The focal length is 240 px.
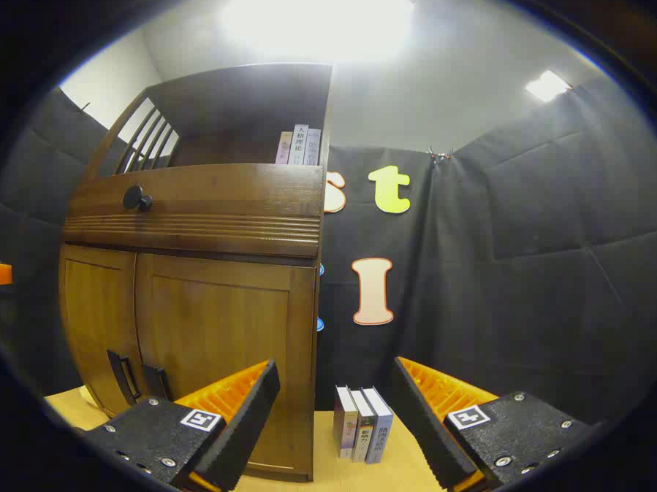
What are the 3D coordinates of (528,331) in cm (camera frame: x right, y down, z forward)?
(62.3, 29.2, 47.7)

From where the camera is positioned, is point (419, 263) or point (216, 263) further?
point (419, 263)

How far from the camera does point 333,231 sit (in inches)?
41.59

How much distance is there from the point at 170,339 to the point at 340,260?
0.822 m

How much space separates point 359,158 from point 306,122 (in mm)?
550

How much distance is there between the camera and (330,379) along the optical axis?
93.0 cm

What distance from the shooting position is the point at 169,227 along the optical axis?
288mm

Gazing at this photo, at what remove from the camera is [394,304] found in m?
0.977

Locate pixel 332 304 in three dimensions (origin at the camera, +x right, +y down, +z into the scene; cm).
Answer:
(1.5, 29.3, 99.6)

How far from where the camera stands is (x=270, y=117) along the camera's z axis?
0.608m

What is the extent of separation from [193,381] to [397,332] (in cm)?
89.3

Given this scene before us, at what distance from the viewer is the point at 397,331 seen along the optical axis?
0.952 m

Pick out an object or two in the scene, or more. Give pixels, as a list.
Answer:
- table (334,486)

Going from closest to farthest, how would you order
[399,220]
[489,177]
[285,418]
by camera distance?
1. [285,418]
2. [489,177]
3. [399,220]

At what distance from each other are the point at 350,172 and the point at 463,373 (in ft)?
3.709

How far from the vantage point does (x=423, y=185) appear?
41.27 inches

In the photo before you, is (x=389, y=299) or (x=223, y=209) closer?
(x=223, y=209)

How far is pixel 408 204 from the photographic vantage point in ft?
3.466
